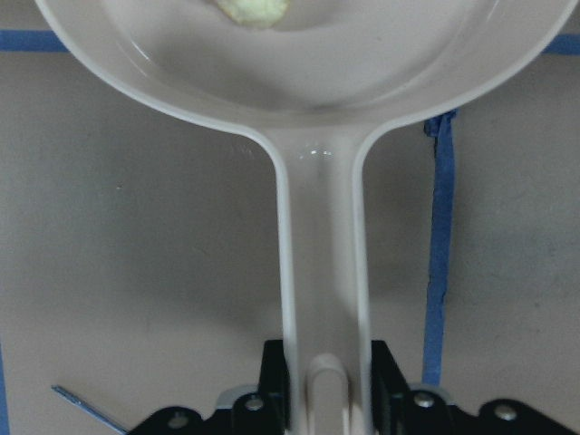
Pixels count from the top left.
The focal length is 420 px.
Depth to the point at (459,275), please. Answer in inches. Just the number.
8.6
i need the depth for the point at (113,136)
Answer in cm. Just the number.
20.9
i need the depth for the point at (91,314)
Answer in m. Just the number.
0.222
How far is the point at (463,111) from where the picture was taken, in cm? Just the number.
20.8
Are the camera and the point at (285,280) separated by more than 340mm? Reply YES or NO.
NO
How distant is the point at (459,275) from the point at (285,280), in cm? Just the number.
11.4
